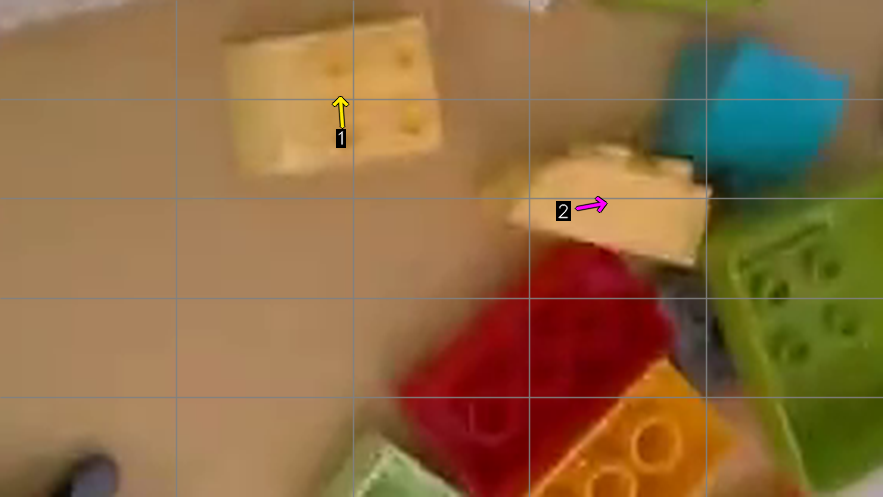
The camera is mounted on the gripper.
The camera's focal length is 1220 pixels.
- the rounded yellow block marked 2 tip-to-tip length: 0.047 meters
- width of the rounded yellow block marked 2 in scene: 0.023 meters
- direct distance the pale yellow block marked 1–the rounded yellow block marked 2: 0.067 meters
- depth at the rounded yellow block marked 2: 0.287 meters
